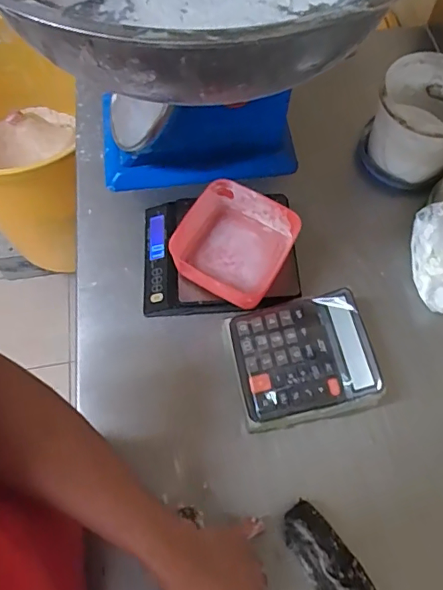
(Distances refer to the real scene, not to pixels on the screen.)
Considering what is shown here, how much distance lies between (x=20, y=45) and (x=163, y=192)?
657 mm

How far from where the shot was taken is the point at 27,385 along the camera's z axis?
0.41 meters

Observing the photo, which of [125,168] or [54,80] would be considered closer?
[125,168]

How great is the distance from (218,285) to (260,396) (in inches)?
5.20

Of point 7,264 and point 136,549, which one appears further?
point 7,264

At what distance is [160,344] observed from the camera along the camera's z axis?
64.2 cm

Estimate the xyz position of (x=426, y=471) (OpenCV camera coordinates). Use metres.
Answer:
(0.229, 0.194, 0.578)

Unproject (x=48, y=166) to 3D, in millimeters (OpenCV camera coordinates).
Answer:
(-326, -245, 914)

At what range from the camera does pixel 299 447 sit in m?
0.59

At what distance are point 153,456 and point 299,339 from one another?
213 millimetres

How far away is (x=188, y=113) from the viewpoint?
0.66 meters

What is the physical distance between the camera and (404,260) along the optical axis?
0.69 metres

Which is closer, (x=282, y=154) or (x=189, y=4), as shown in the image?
(x=189, y=4)

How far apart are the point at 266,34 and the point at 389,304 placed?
0.46m

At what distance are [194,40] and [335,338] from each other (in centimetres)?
38.7

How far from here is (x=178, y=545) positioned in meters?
0.45

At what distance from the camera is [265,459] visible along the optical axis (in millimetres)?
590

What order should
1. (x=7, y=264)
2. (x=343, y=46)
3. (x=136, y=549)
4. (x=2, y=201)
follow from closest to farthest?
(x=343, y=46), (x=136, y=549), (x=2, y=201), (x=7, y=264)

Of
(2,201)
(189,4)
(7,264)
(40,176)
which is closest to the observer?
(189,4)

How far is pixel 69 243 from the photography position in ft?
3.97

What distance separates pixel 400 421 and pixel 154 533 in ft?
1.02

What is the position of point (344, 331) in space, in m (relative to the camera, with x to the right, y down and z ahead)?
(0.141, 0.040, 0.572)

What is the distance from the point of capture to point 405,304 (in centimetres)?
67.2
